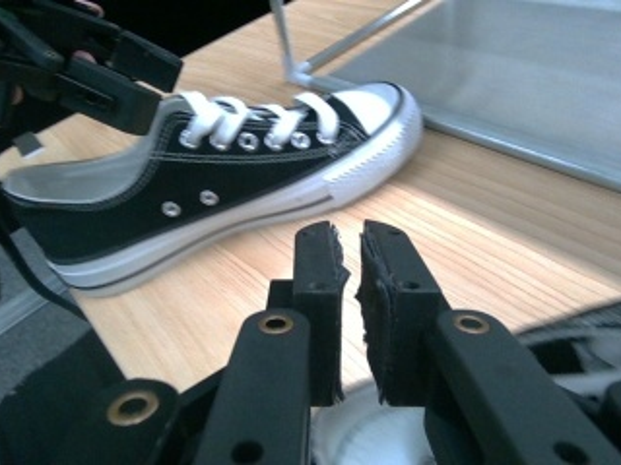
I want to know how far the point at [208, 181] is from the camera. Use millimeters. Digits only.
236
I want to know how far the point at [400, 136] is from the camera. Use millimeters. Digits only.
262
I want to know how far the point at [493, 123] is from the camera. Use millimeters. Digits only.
301
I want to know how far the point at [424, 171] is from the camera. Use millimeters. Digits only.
283
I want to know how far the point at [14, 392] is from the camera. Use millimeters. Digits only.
308
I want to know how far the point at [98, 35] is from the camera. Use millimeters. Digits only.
247
